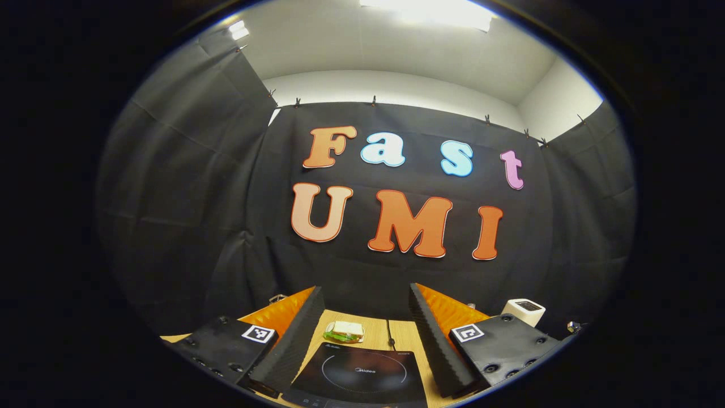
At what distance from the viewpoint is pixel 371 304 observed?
0.716m

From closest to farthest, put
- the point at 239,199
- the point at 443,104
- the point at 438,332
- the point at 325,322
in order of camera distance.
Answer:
the point at 438,332 < the point at 325,322 < the point at 239,199 < the point at 443,104

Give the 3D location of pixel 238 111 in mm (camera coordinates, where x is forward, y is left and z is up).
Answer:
(672, 649, 563)

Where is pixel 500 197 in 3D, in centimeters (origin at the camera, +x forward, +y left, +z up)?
(69.1, -68.2, 4.1)

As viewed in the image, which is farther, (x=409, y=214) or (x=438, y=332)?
(x=409, y=214)

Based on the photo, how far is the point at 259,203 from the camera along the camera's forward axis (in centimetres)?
85.5

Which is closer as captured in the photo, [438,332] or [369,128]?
[438,332]

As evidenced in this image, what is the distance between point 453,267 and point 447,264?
0.105ft

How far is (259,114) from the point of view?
2.786 ft

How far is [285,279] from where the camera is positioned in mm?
792

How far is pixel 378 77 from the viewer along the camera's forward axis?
1.632m

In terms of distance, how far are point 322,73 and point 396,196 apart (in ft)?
7.093

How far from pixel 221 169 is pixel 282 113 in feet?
1.901

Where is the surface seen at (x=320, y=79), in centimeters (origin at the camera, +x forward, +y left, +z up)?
(166.5, 49.8, 174.4)

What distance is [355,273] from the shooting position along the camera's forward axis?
2.445ft

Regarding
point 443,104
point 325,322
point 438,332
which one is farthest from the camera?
point 443,104

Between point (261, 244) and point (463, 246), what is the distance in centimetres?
96.7

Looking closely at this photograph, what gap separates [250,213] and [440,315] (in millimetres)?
980

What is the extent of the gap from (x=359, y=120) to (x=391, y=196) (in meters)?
0.521

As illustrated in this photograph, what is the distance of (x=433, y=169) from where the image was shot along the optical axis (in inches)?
30.85

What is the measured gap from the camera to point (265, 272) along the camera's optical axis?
0.785 meters

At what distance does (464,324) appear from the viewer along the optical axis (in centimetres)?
6.9

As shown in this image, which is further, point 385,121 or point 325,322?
point 385,121
